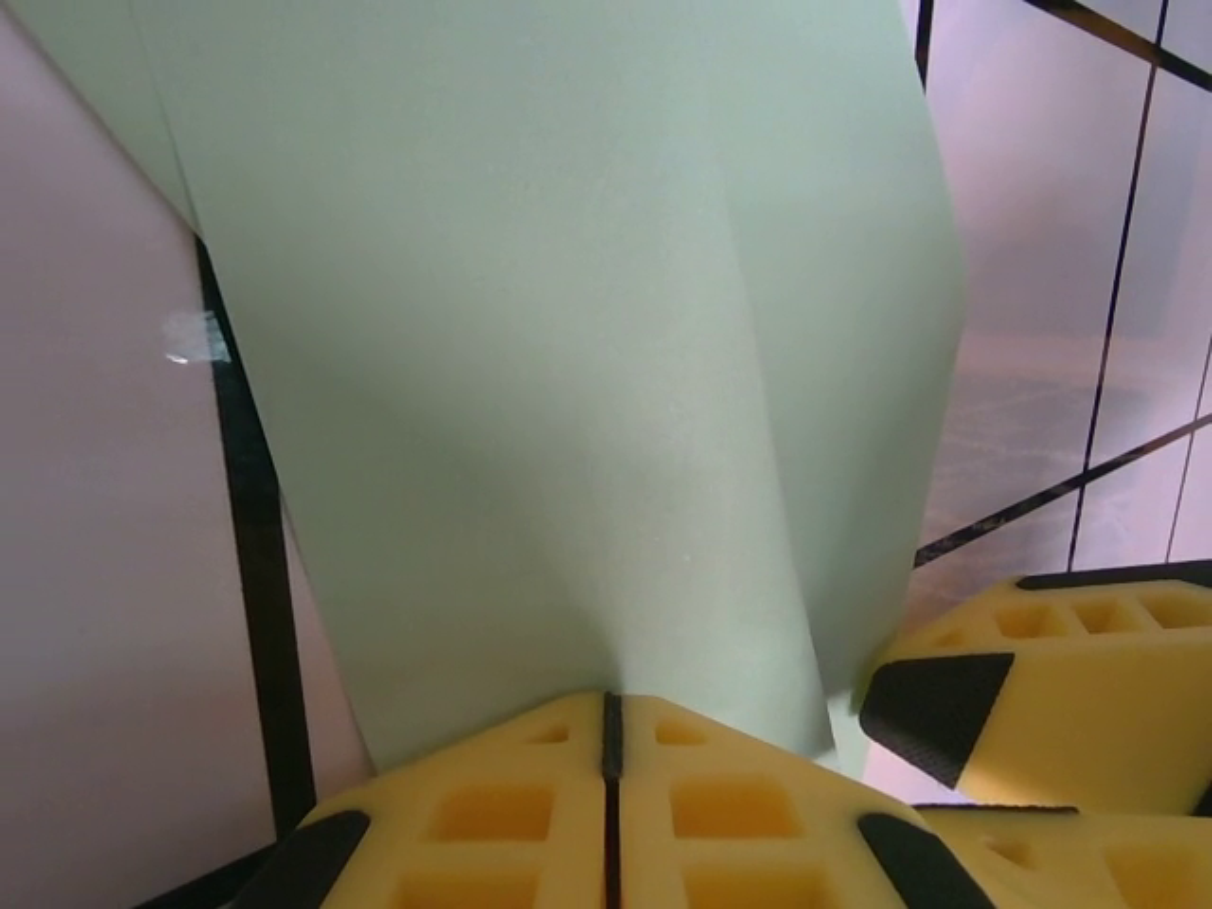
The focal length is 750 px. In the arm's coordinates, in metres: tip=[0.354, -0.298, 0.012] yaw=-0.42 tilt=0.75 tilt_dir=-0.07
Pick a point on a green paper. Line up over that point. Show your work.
Green paper: at (569, 379)
Spot straight below the gripper: (599, 722)
Offset right in the image ≈ -0.006 m
Offset up in the image ≈ 0.045 m
Image right, in the arm's axes = (cos(yaw), sin(yaw)) = (cos(-0.42), sin(-0.42)) = (0.913, -0.408)
Image up, in the arm's axes = (-sin(yaw), cos(yaw)) = (0.408, 0.913)
Move = offset right × image right + offset up × image up = -0.006 × (0.913, -0.408) + 0.045 × (0.408, 0.913) = (0.013, 0.044) m
Goal = tip + move = (0.354, -0.298) + (0.013, 0.044) = (0.367, -0.254) m
Distance to move = √(0.013² + 0.044²) = 0.046 m
Lined up before moving (within 0.02 m)? 0.046 ≥ 0.02, so no
